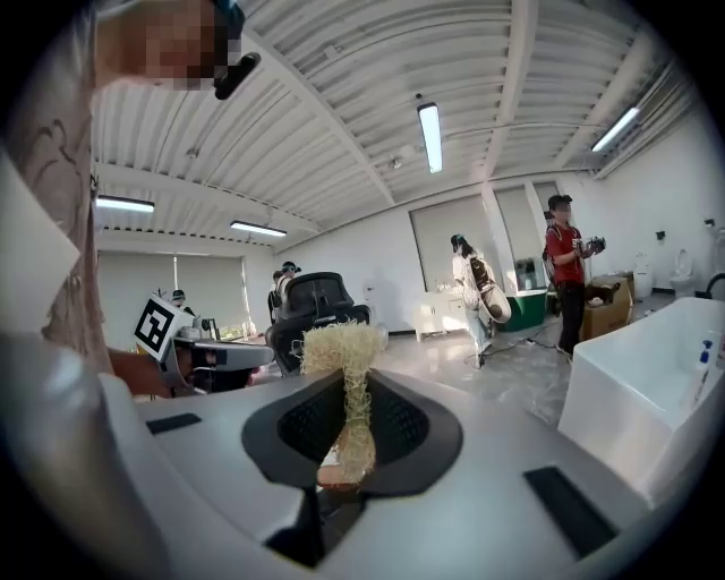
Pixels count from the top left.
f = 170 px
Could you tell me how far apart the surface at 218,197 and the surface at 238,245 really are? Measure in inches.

87.4 in

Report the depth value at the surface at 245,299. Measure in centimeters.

395.5 cm

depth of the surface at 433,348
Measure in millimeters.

2371 mm

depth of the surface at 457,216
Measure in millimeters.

2979 mm

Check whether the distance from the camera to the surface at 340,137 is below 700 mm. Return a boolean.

False

